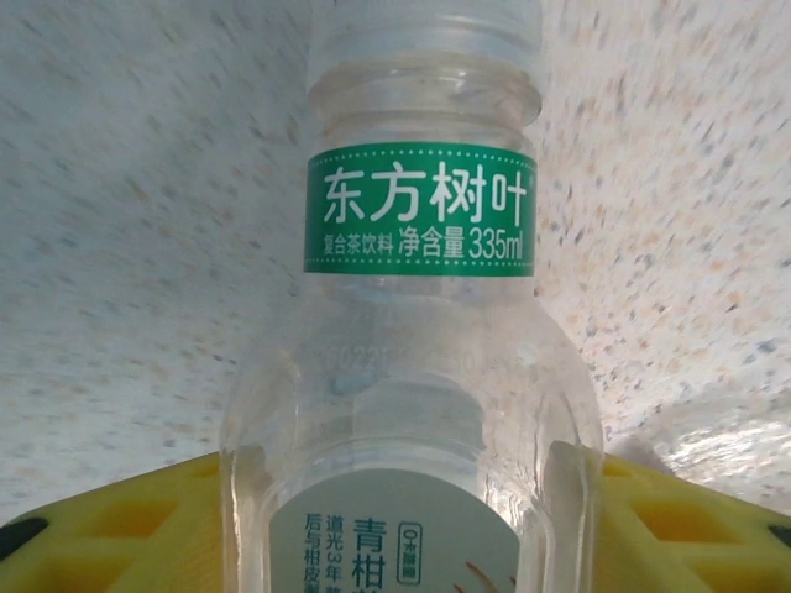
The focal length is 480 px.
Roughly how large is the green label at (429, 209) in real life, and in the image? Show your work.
Physical size ≈ 4.0 cm
Endpoints: (308, 206), (534, 212)
Apparent size = √((534 - 308)² + (212 - 206)²) = 226 px
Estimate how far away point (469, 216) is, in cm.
7.7
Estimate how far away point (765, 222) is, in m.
0.143
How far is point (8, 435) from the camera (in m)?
0.174
